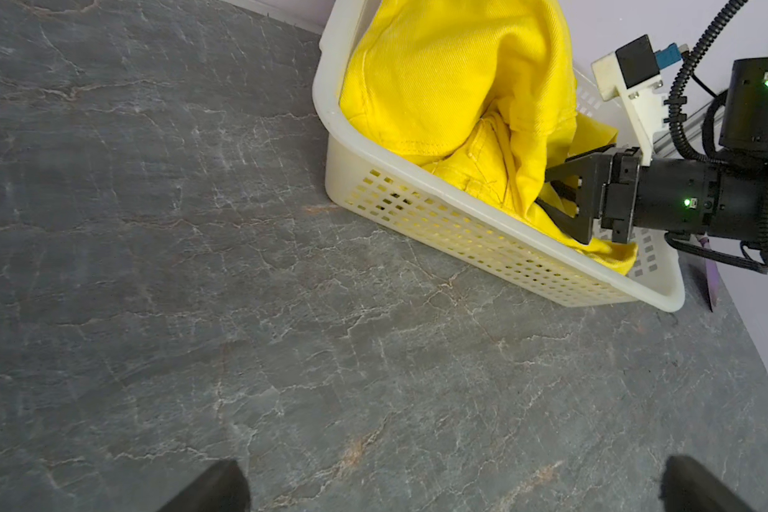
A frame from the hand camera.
From the end effector fingertips to the white slotted plastic basket at pixel (454, 228) it is 23.3 cm.
The trousers at pixel (448, 53) lies roughly 27.5 cm from the fingertips.
